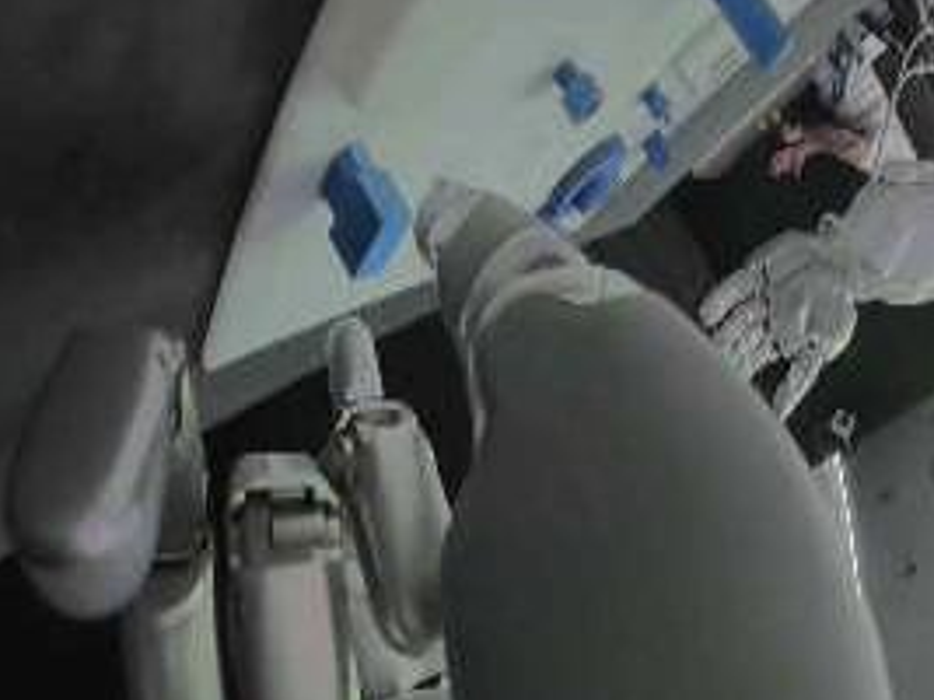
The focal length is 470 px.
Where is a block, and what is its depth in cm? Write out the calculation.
Location: (369, 208)
Endpoints: (330, 226), (402, 190)
Span in the image = √((402 − 330)² + (226 − 190)²) = 80 px
Actual span ≈ 2.1 cm
Distance = focal length × actual span / span in the image = 470 × 2.1 / 80 = 12.3 cm
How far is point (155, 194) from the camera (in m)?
0.09
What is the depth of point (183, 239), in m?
0.10
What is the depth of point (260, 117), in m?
0.09
